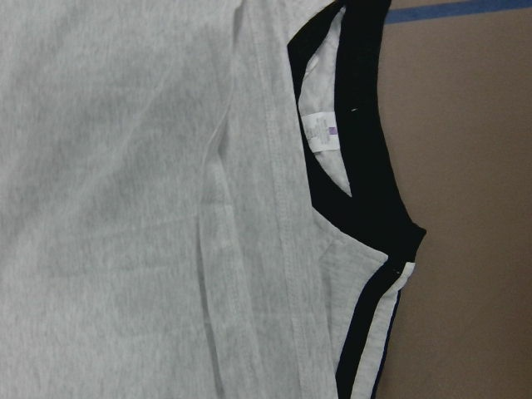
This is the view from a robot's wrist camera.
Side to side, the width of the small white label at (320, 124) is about 21mm.
